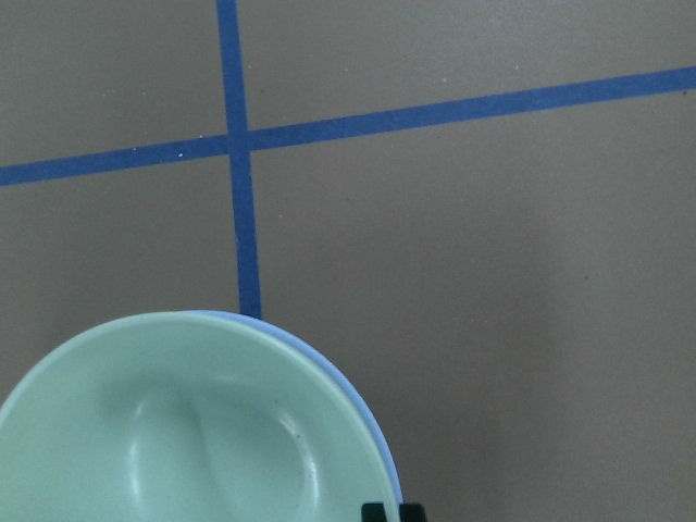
Let me check the distance from the surface at (570, 156) to the surface at (240, 171). [cm] Reply in plain English.
roughly 14.8 centimetres
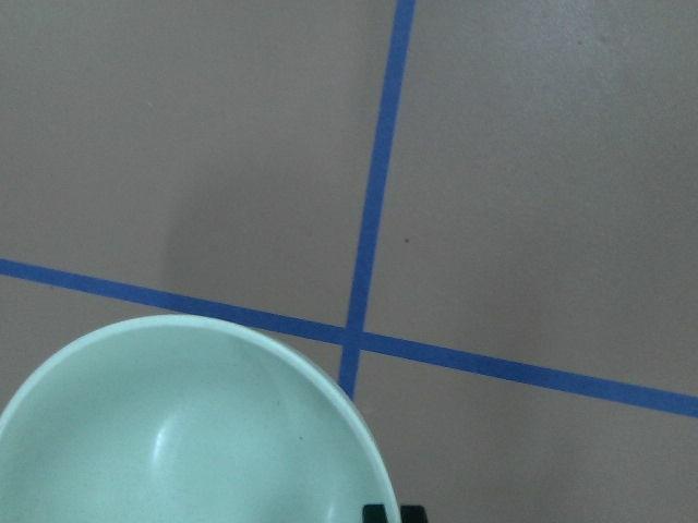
Let me check the distance from the surface at (489, 87) to the surface at (38, 430). [cm] Reply in plain English.
roughly 24.7 centimetres
